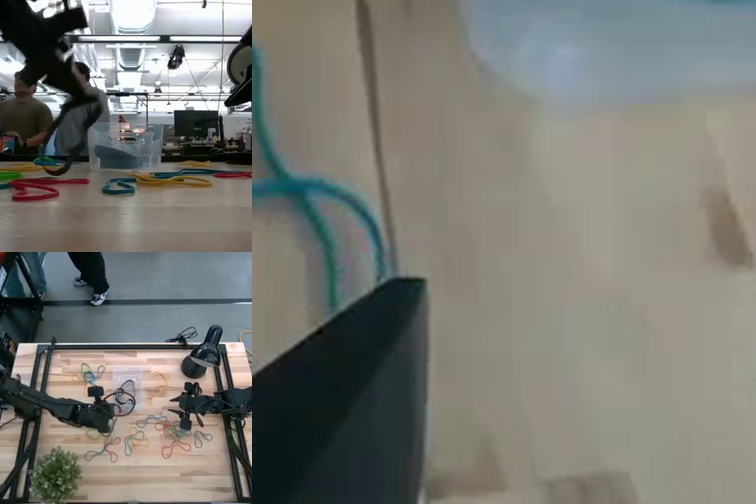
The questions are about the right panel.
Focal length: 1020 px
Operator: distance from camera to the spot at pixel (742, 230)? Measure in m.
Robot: Maybe 0.253 meters.
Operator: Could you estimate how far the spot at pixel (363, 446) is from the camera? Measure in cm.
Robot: About 7.7 centimeters from the camera.
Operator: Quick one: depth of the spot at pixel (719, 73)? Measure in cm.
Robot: Roughly 27.7 centimeters from the viewpoint.
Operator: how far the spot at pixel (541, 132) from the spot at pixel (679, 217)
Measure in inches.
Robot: Straight line: 1.6 inches.
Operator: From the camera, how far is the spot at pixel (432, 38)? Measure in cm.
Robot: Looks like 26.9 centimeters.
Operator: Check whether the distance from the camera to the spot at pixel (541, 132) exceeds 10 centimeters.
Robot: Yes
